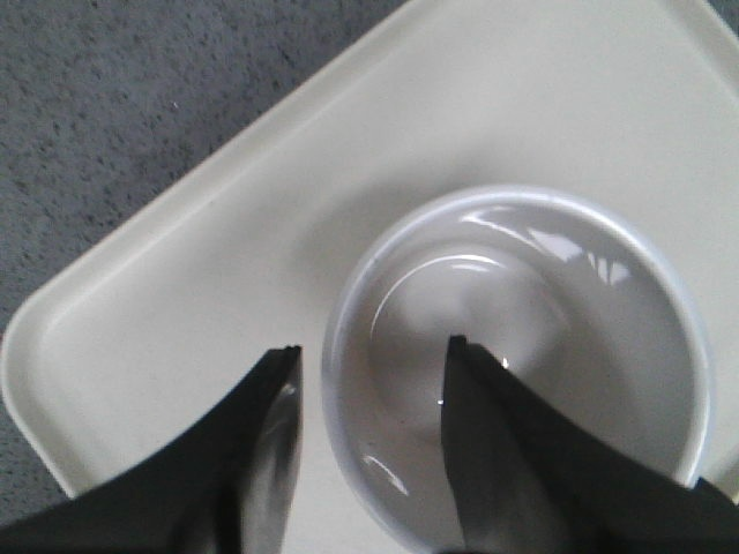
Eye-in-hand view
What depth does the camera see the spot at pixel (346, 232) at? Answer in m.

about 0.227 metres

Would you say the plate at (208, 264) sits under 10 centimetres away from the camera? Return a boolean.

false

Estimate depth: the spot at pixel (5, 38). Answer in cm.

about 23.7 centimetres

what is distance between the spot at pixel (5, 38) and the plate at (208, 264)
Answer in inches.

about 5.1 inches

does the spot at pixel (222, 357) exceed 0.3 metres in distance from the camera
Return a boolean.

false

